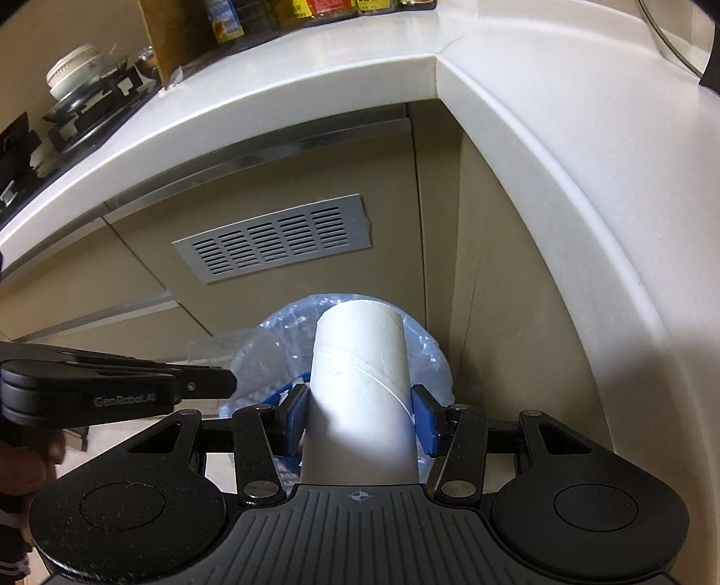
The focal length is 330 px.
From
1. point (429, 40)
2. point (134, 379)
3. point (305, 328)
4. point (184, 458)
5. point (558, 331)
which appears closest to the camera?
point (184, 458)

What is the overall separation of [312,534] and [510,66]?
267 millimetres

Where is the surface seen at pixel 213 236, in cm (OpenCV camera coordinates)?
(-16.4, -8.5, 35.2)

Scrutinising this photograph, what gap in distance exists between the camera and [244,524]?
0.05m

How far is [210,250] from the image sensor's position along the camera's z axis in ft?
1.22

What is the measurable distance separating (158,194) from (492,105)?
1.033ft

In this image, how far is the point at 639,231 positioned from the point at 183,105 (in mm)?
371

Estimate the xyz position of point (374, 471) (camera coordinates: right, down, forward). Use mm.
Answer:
(5, 51, 99)

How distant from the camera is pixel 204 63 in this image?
41.9cm

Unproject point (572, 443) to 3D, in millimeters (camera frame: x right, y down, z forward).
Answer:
(55, 34, 69)

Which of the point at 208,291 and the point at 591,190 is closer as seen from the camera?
the point at 591,190

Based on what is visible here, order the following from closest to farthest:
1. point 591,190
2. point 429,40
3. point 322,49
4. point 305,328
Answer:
1. point 591,190
2. point 429,40
3. point 322,49
4. point 305,328

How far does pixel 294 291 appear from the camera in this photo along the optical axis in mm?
450

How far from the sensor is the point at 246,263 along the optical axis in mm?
395

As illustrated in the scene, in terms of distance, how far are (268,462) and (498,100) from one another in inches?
7.24

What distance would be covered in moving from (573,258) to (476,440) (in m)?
0.07

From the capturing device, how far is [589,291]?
0.303ft

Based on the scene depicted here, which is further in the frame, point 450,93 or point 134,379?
point 450,93

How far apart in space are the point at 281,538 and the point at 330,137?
29.3 cm

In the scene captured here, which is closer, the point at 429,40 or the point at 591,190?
the point at 591,190

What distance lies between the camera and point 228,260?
387 mm

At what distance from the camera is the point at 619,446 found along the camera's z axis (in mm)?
77

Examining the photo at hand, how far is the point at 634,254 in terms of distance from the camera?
75 millimetres
